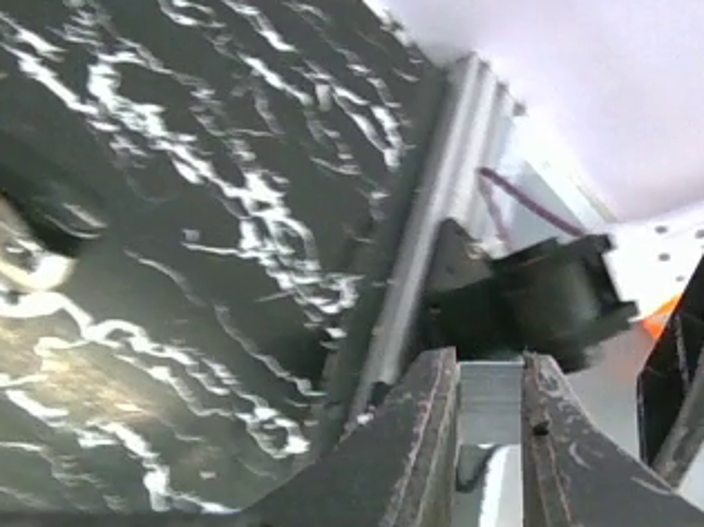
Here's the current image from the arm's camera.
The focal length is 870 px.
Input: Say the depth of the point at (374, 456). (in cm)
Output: About 9.6cm from the camera.
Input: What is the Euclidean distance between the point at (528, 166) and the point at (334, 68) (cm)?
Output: My estimate is 25.7cm.
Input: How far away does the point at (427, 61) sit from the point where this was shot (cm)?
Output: The point at (427, 61) sits about 78.5cm away.
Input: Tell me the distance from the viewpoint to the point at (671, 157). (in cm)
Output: 88.8cm, roughly.
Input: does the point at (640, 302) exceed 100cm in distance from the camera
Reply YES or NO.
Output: NO.
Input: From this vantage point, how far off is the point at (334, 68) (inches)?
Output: That's 26.6in.
